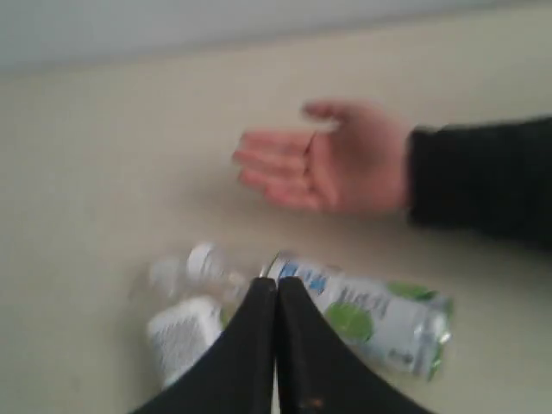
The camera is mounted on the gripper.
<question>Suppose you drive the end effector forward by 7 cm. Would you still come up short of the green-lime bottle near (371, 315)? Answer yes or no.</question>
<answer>yes</answer>
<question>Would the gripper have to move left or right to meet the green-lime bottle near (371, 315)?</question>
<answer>right</answer>
